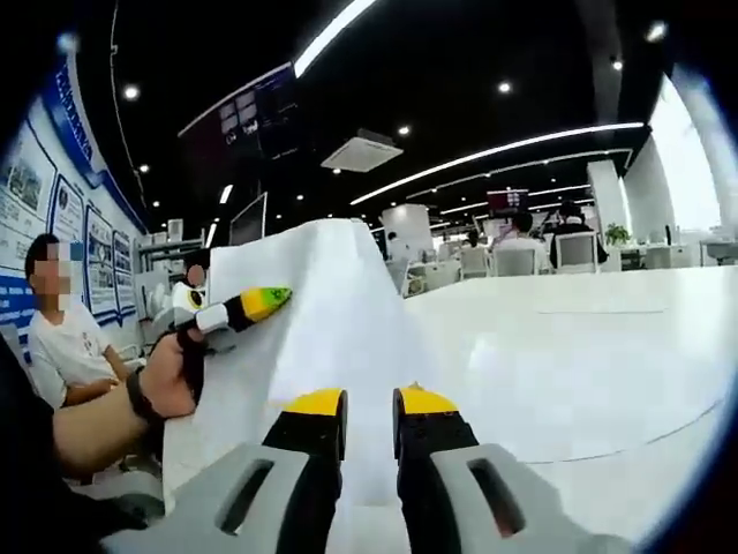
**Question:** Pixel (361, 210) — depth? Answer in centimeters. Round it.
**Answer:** Roughly 564 cm.

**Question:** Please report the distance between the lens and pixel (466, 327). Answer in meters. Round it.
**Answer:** Roughly 0.41 m.

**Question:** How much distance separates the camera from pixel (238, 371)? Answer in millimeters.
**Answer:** Roughly 194 mm.

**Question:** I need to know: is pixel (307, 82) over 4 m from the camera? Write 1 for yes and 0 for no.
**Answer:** 0

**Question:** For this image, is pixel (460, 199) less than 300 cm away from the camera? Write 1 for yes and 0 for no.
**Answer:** 0

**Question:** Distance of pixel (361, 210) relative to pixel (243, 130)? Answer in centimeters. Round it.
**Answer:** Roughly 514 cm.

